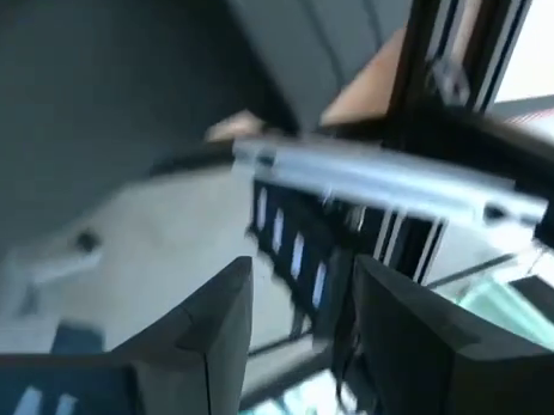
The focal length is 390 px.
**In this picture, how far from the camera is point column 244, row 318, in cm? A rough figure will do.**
9 cm

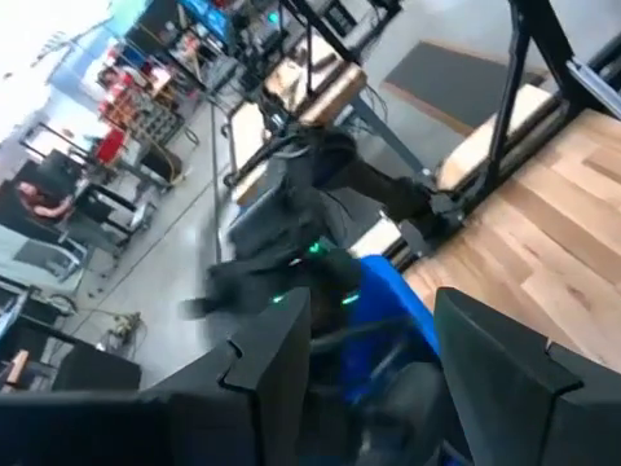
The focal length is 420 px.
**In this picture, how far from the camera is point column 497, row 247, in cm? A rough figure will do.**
72 cm

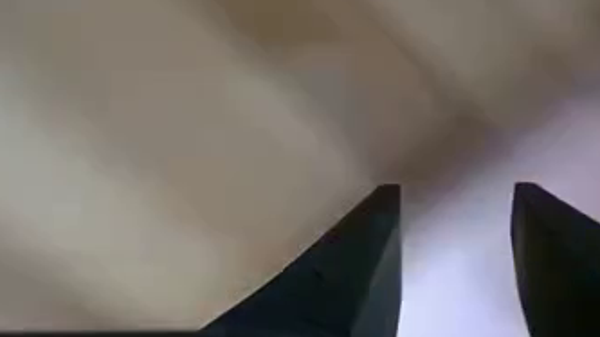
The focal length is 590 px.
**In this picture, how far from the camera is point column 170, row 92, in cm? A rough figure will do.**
19 cm

